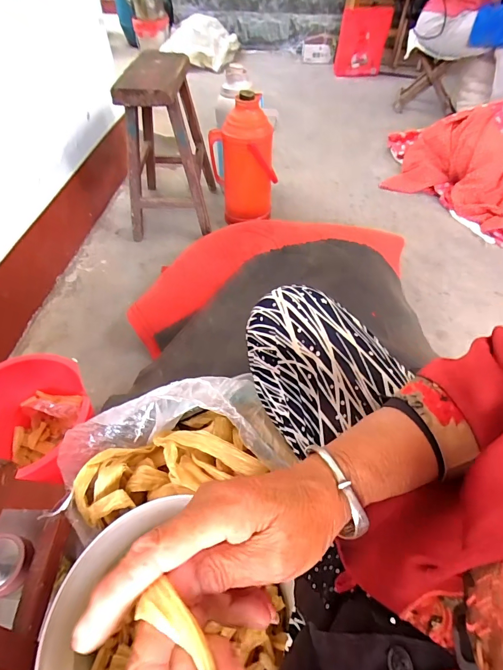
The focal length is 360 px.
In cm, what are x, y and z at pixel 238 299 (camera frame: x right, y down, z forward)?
(-2.6, -7.1, 72.3)

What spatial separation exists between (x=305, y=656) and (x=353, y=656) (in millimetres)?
78

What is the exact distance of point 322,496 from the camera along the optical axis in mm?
205

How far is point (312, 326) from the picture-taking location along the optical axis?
0.386m

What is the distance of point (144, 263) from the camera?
111.6cm

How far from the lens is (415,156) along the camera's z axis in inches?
56.74

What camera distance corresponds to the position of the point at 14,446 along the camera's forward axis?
0.723 m

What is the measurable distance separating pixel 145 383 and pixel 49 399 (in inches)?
7.71

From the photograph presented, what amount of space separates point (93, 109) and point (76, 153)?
16.2 cm

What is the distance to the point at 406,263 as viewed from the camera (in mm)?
1102

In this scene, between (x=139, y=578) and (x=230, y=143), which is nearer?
(x=139, y=578)

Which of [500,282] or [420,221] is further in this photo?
[420,221]

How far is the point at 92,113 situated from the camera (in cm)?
117.2

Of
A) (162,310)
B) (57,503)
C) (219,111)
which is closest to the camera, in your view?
(57,503)

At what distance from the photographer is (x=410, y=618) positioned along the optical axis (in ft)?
0.641

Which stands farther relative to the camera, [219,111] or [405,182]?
[405,182]

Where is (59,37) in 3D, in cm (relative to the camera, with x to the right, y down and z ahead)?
(-60.2, -93.7, 113.3)

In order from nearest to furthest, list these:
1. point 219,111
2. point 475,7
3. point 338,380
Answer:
point 338,380 < point 219,111 < point 475,7

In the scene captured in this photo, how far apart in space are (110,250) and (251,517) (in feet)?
3.750

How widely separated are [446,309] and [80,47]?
137.0 cm

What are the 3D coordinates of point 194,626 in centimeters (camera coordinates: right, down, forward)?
(-2.4, 12.4, 15.4)

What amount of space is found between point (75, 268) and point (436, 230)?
117.9 centimetres

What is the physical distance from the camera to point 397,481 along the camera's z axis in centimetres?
23.1
